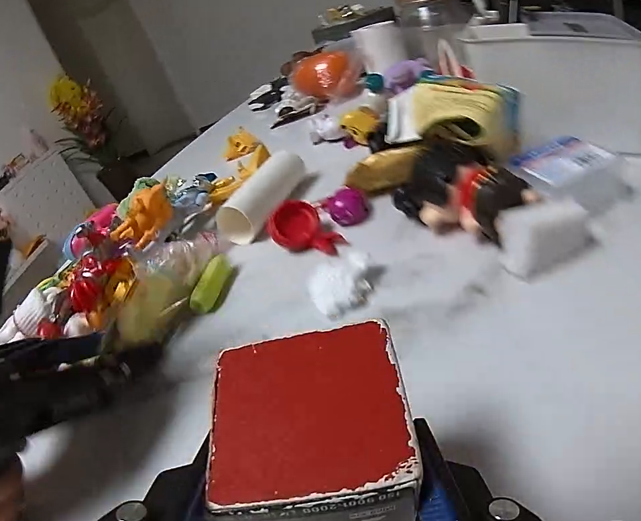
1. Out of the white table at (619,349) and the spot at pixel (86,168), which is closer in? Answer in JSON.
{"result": "white table at (619,349)"}
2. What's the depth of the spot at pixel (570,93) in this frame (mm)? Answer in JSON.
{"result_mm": 263}
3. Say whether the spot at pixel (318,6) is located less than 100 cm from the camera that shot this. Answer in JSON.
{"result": false}
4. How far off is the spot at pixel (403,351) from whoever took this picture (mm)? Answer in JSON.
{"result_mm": 202}
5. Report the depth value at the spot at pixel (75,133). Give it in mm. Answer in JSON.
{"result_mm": 2328}
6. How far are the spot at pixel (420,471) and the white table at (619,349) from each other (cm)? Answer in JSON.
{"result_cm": 14.9}
